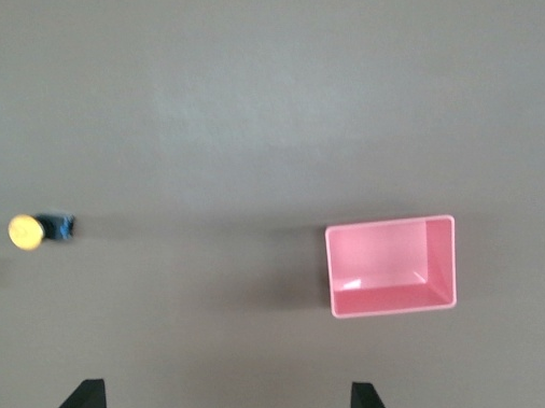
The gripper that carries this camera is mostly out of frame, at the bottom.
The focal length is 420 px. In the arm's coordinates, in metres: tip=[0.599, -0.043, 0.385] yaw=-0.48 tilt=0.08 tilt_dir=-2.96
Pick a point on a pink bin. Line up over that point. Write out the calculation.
Pink bin: at (390, 266)
Spot straight below the gripper: (266, 238)
Offset right in the picture ≈ 0.162 m
Offset up in the picture ≈ -0.038 m
Picture right, in the arm's axes = (cos(yaw), sin(yaw)) = (cos(-0.48), sin(-0.48)) = (0.887, -0.462)
Picture up, in the arm's axes = (-sin(yaw), cos(yaw)) = (0.462, 0.887)
Move = offset right × picture right + offset up × picture up = 0.162 × (0.887, -0.462) + (-0.038) × (0.462, 0.887) = (0.126, -0.109) m
Target = tip + move = (0.599, -0.043) + (0.126, -0.109) = (0.725, -0.152) m
Length of the move = √(0.126² + (-0.109)²) = 0.167 m
Lined up to begin with (within 0.02 m)? 0.167 ≥ 0.02, so no
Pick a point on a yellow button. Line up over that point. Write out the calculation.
Yellow button: at (26, 233)
Spot straight below the gripper: (266, 238)
Offset right in the picture ≈ -0.274 m
Offset up in the picture ≈ 0.020 m
Picture right, in the arm's axes = (cos(yaw), sin(yaw)) = (cos(-0.48), sin(-0.48)) = (0.887, -0.462)
Picture up, in the arm's axes = (-sin(yaw), cos(yaw)) = (0.462, 0.887)
Move = offset right × picture right + offset up × picture up = -0.274 × (0.887, -0.462) + 0.020 × (0.462, 0.887) = (-0.234, 0.144) m
Target = tip + move = (0.599, -0.043) + (-0.234, 0.144) = (0.365, 0.101) m
Length of the move = √((-0.234)² + 0.144²) = 0.275 m
Lined up to begin with (within 0.02 m)? 0.275 ≥ 0.02, so no
